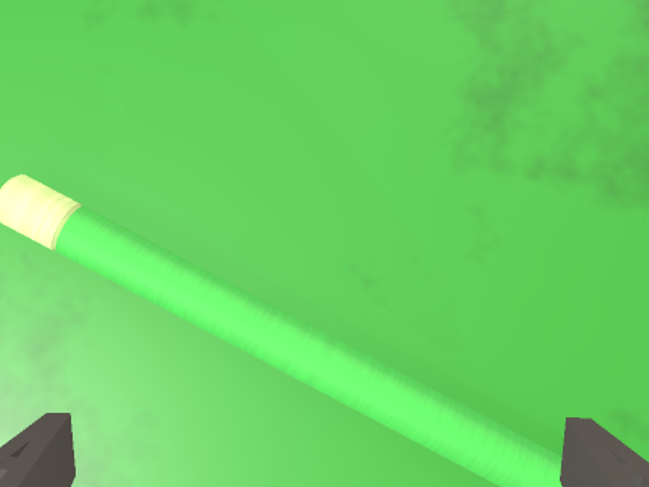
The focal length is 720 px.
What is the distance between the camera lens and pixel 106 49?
14.3 cm

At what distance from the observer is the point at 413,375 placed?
5.60 inches

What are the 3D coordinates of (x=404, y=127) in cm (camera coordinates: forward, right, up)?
(14.4, 1.6, 2.3)

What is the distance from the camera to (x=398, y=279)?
0.143 meters

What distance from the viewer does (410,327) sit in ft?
0.468

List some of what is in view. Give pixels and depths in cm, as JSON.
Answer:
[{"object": "pen", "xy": [286, 342], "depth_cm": 13.2}]

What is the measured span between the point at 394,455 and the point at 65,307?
7.0cm

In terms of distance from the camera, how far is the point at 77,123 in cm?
14.2

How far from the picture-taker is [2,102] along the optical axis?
14.2 cm

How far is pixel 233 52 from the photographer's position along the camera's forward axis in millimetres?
144

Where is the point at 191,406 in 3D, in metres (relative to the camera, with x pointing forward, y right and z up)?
(0.141, -0.026, -0.031)

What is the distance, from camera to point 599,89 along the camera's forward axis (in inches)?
5.72
